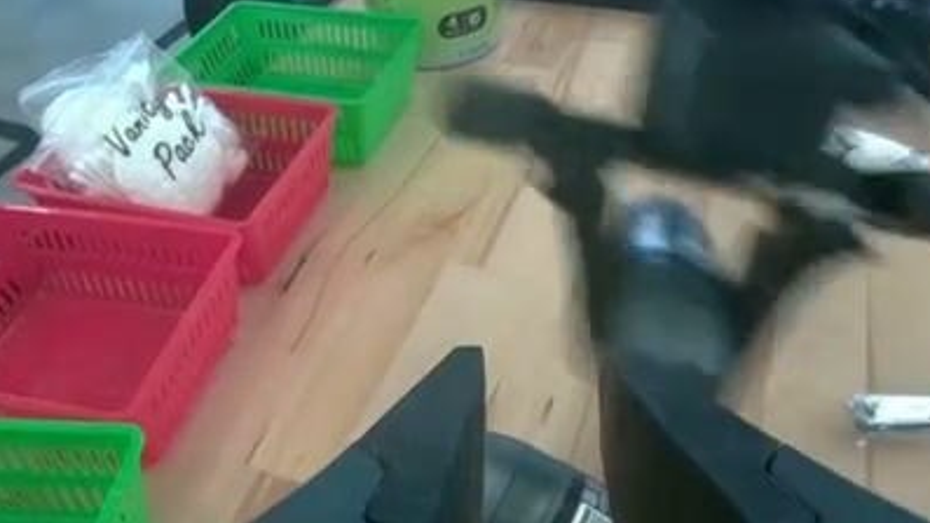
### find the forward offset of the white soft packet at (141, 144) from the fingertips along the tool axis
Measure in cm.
31.1 centimetres.

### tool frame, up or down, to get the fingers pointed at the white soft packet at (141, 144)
Down.

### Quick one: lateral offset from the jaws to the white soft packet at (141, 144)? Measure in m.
Left: 0.199 metres.

